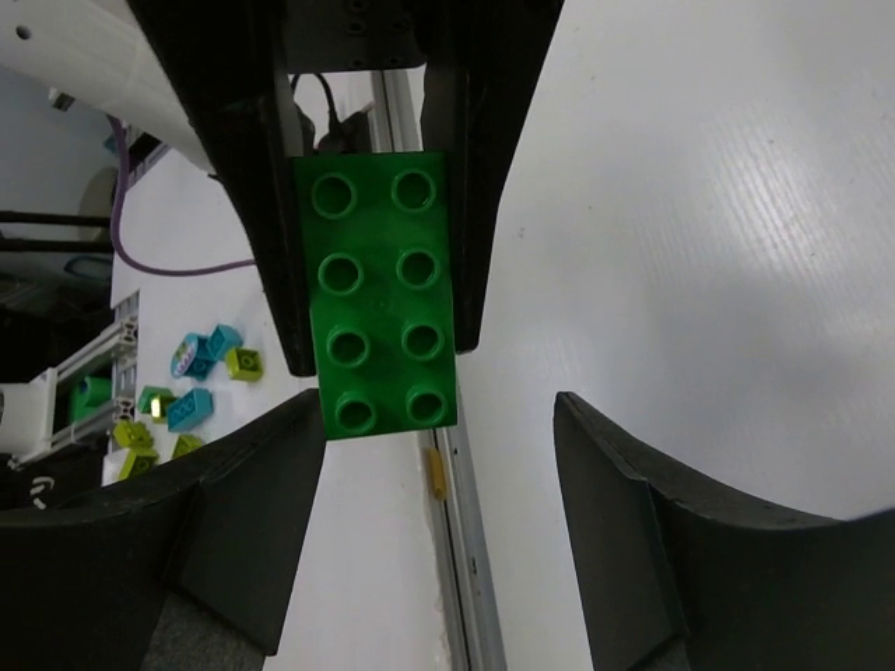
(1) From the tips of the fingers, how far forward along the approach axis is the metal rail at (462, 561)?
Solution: Something like 5.2 centimetres.
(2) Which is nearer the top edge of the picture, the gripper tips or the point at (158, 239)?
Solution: The point at (158, 239) is closer to the top edge than the gripper tips.
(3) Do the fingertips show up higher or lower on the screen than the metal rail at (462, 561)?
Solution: The fingertips are higher in the frame.
